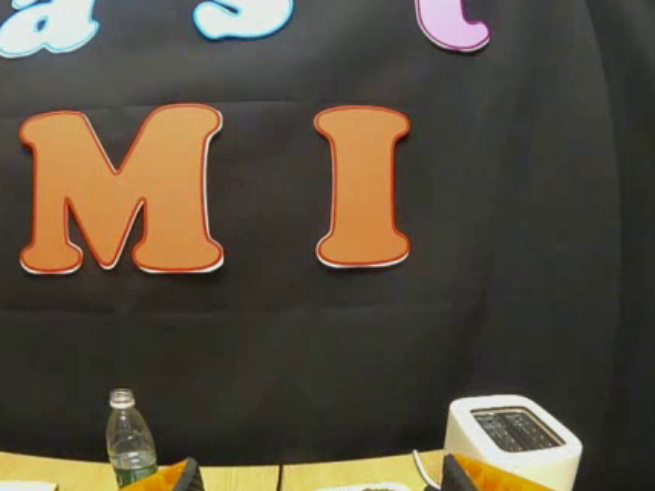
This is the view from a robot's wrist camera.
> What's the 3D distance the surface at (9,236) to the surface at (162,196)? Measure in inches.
11.9 in
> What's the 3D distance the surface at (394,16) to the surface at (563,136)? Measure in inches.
17.2 in
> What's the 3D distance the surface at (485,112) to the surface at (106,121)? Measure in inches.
27.7 in
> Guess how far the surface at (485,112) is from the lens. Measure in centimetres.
89.0 cm
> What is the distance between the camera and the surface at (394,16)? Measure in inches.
34.1 in
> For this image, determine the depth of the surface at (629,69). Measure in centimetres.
86.0 cm
